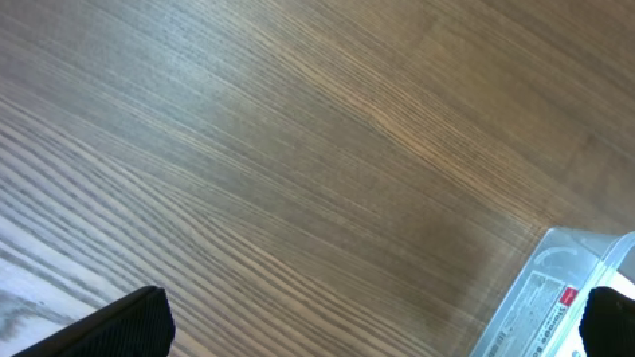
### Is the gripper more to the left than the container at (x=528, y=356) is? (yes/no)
yes

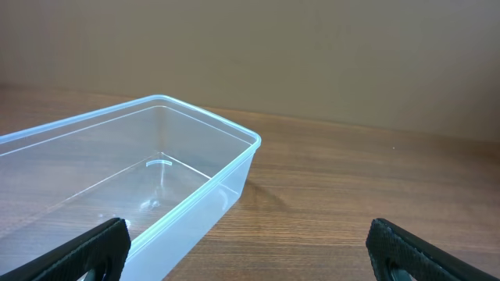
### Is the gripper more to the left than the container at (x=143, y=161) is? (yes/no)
no

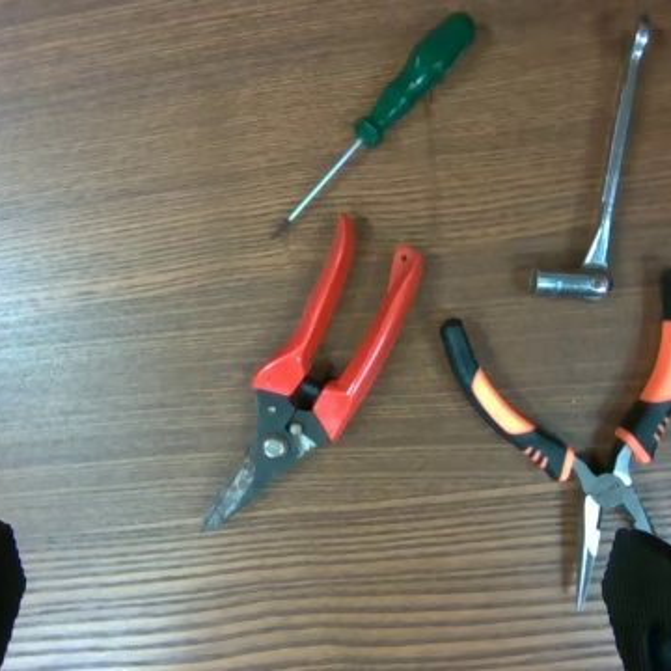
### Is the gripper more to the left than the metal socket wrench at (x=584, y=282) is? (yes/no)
yes

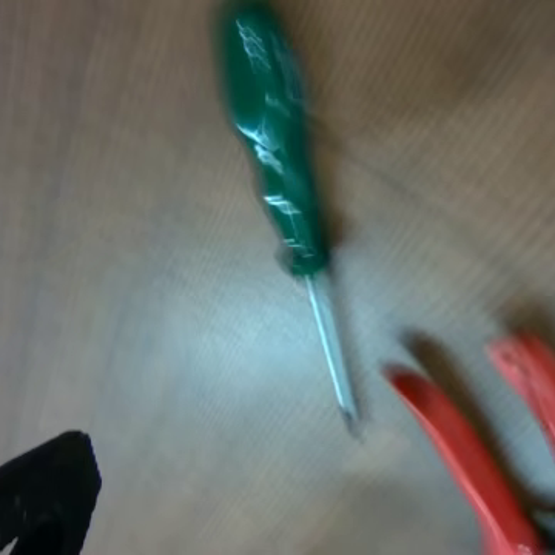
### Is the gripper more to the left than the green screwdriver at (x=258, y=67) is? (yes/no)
no

